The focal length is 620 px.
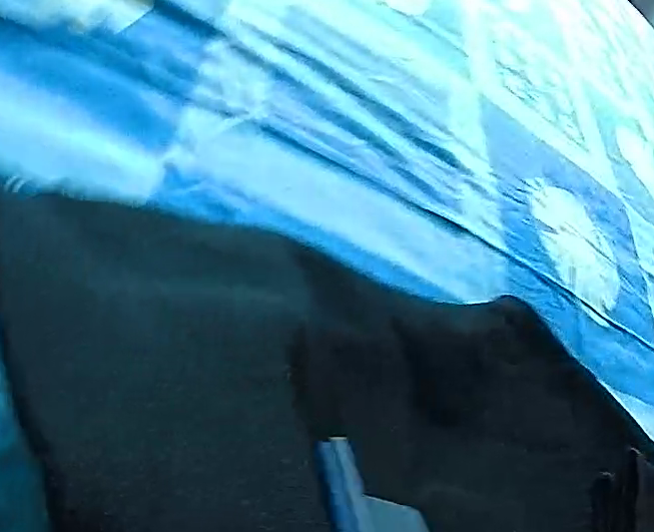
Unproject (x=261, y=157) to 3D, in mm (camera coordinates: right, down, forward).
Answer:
(-33, -56, 315)

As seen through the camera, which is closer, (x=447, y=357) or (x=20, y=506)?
(x=20, y=506)

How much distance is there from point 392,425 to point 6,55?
0.247 meters

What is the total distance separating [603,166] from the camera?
24.23 inches

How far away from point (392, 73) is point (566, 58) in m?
0.442

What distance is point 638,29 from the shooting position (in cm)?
134.4

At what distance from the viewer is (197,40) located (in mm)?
338

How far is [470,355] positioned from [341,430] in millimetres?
95

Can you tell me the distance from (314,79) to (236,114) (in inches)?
3.13

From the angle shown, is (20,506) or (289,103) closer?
(20,506)

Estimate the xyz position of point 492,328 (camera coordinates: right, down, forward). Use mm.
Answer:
(89, 32, 323)

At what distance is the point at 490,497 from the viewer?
0.866 ft

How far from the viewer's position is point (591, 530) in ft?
0.985

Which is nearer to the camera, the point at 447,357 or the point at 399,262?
the point at 447,357

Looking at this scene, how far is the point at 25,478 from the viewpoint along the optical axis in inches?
6.84

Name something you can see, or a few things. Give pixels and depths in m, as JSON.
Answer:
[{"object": "bed", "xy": [151, 57], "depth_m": 0.309}]

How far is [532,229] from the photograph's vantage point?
17.31 inches

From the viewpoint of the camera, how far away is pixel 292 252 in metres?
0.268
